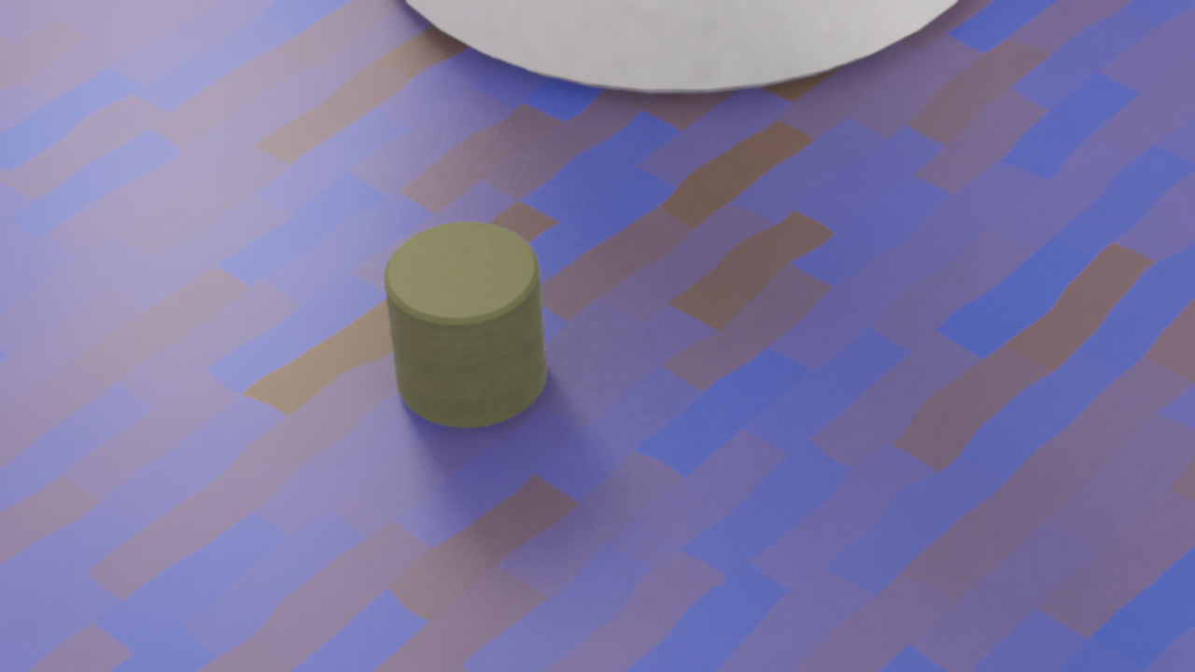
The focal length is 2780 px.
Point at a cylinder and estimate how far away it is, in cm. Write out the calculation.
Location: (466, 324)
Endpoints: (457, 222), (473, 426)
Apparent size = sqrt((473 - 457)^2 + (426 - 222)^2) = 205 px
Actual size ≈ 3.7 cm
Depth = focal length * actual size / apparent size = 2780 * 3.7 / 205 = 50.2 cm
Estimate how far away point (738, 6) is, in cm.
55.8
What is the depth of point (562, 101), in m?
0.577
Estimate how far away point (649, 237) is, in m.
0.544
